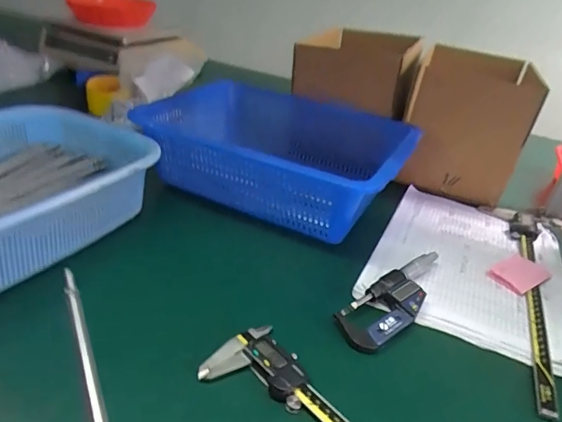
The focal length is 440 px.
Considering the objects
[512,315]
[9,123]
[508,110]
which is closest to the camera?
[512,315]

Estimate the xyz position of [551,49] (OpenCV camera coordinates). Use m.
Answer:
(0.589, -0.350, 0.962)

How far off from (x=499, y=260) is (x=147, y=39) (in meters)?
0.739

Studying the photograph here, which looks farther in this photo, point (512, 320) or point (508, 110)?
point (508, 110)

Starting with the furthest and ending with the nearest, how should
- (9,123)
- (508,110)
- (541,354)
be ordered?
(508,110) → (9,123) → (541,354)

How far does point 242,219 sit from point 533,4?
0.734 m

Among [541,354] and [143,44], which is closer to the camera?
[541,354]

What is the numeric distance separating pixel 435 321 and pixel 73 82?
0.713 metres

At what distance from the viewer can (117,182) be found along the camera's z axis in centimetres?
45.7

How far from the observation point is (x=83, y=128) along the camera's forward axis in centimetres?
56.0

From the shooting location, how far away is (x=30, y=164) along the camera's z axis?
1.738ft

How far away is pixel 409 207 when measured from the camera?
66.1cm

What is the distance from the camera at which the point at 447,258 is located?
55.1 cm

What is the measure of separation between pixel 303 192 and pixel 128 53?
50.7cm

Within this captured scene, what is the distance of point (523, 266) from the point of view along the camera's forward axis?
1.785 ft

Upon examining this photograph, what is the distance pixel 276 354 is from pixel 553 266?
383 millimetres

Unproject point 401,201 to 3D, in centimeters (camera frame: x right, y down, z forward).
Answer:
(18.4, -1.4, 67.3)

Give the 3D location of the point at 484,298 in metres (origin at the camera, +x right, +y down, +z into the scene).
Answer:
(0.229, 0.098, 0.496)

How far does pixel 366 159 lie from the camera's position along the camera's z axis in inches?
26.83

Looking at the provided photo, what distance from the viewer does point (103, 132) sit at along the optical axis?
0.563 meters

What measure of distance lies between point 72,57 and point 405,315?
781mm

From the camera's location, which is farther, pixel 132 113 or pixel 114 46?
pixel 114 46

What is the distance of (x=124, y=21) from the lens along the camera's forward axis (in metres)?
0.847
